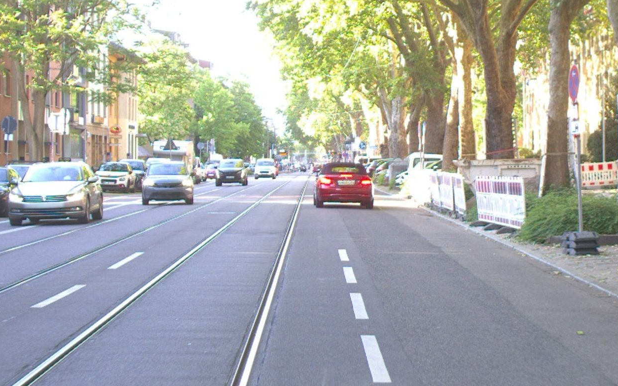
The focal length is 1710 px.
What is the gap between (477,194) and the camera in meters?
42.4

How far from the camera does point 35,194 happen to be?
3990 centimetres

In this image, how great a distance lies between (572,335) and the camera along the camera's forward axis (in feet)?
49.2

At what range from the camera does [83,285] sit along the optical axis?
19.6 metres

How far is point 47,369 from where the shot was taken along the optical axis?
12.0 metres

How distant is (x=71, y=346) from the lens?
44.6 feet

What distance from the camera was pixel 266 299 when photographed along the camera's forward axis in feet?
58.4

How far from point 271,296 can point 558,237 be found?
39.4 ft

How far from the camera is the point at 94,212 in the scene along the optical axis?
1581 inches

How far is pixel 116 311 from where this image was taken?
16.6 m

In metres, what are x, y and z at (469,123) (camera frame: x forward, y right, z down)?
(74.21, 6.98, -3.01)

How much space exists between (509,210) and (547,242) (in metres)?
7.06

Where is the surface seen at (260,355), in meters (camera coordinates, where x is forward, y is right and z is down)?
(13.30, -0.37, 1.26)

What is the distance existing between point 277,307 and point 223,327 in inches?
78.2

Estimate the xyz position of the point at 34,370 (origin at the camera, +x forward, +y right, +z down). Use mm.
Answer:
(12027, -1922, 1234)
